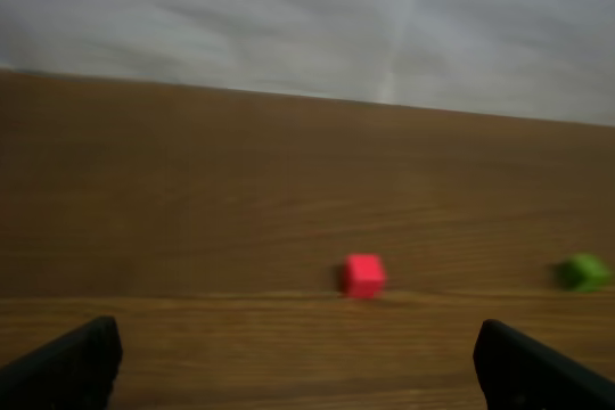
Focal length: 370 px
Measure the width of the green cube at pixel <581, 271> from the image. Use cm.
4.2 centimetres
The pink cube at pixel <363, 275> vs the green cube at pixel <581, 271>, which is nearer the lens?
the pink cube
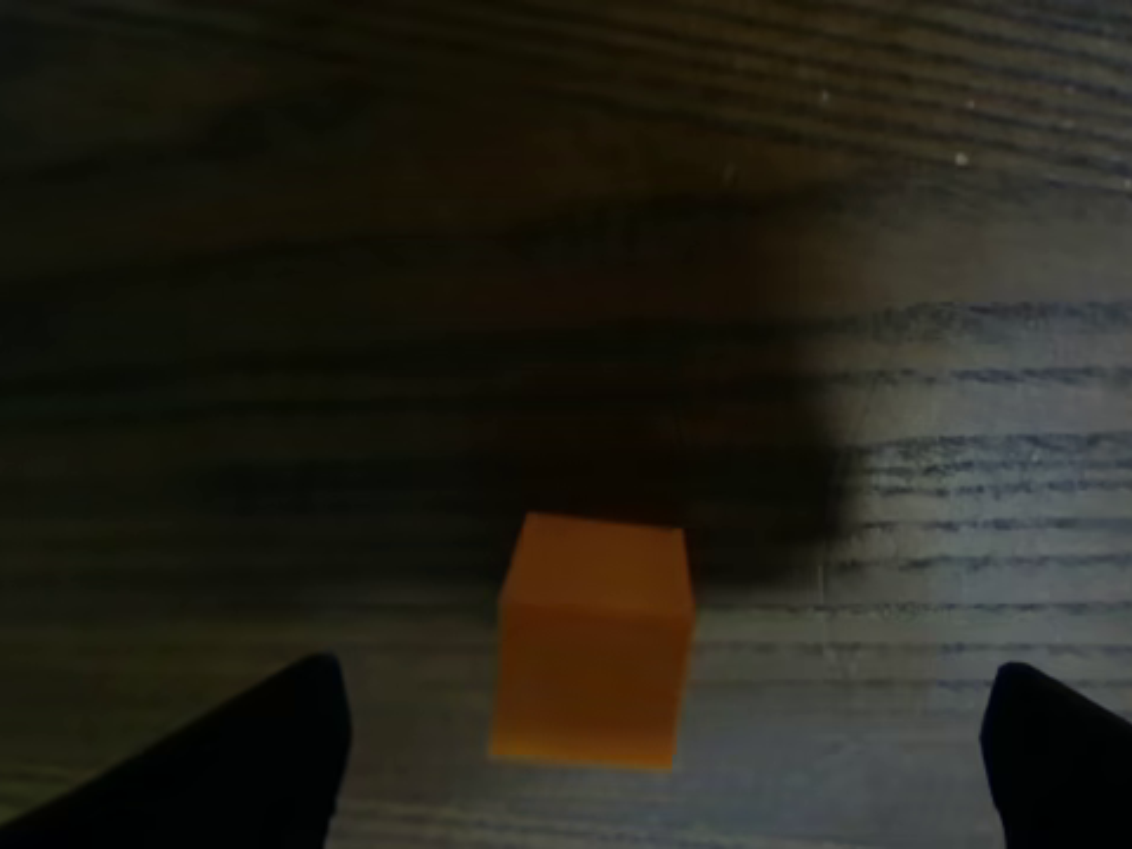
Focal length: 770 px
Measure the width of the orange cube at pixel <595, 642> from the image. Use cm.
2.4 centimetres
